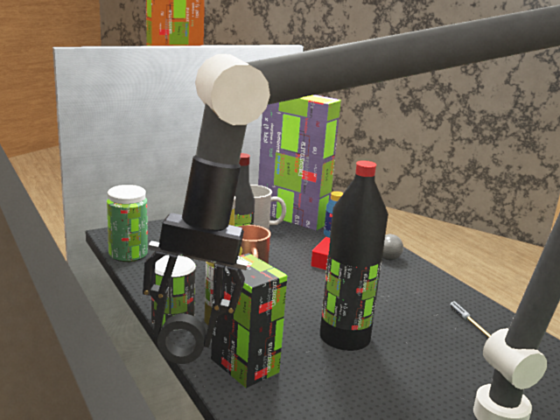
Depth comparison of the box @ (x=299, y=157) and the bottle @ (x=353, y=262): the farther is the box.
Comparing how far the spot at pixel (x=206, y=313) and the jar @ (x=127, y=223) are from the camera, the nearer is the spot at pixel (x=206, y=313).
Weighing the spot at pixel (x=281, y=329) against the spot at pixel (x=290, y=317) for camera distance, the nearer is the spot at pixel (x=281, y=329).
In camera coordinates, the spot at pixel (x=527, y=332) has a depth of 839 mm.
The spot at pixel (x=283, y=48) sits 1693 mm from the camera.
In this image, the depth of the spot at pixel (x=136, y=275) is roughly 1235 mm.
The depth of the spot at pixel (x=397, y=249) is 1349 mm.
